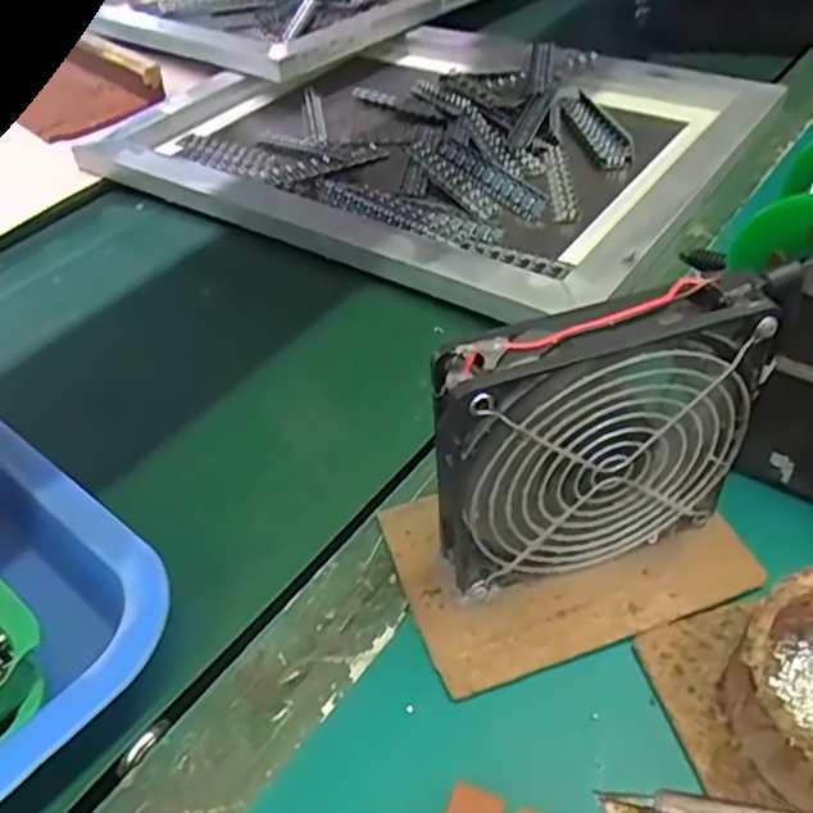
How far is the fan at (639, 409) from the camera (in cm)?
29.6
